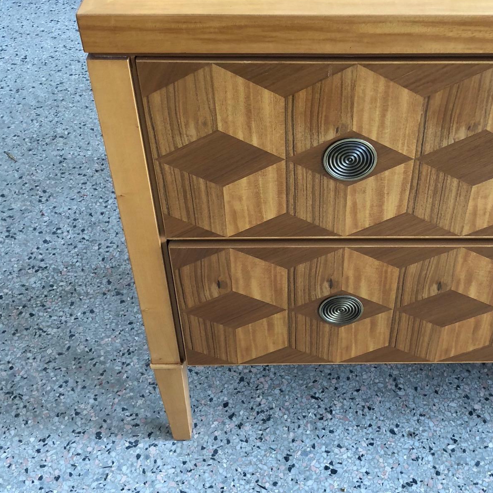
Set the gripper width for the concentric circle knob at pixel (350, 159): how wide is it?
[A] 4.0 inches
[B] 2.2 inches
B

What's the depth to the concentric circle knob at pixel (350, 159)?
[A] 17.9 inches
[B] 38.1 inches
B

